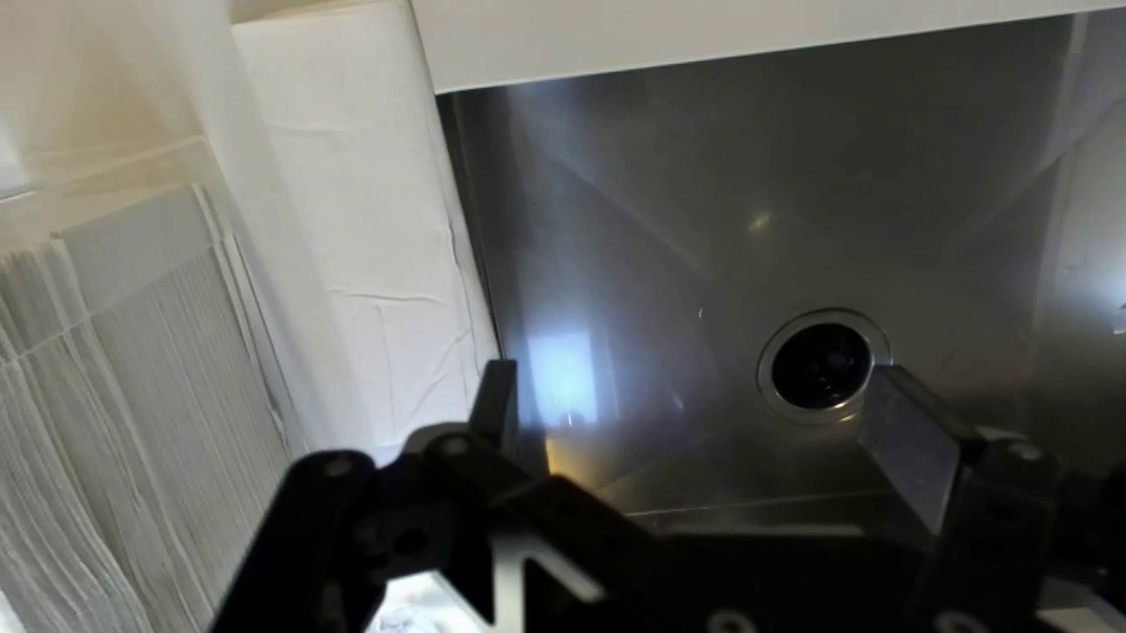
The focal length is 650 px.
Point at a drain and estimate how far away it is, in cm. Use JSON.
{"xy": [827, 348], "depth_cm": 56.7}
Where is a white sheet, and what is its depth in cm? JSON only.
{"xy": [334, 60], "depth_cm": 29.7}
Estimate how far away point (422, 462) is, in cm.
11.3
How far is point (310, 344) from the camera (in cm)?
35.6
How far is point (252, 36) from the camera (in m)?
0.29
